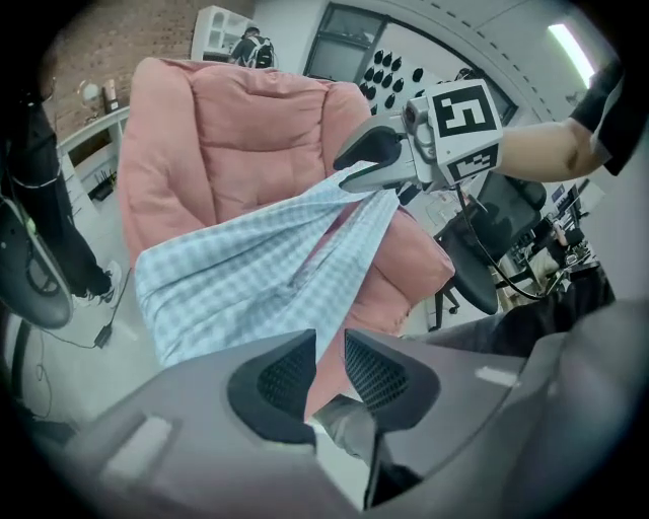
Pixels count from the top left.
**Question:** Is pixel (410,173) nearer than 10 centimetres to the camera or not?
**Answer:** Nope

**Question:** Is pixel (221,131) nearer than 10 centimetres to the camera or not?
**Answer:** Nope

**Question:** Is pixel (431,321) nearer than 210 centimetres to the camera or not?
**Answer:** Yep

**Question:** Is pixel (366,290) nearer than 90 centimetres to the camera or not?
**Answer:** Yep

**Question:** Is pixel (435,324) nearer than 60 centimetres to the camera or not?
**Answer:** Nope

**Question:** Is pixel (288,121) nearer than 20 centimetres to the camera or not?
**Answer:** Nope

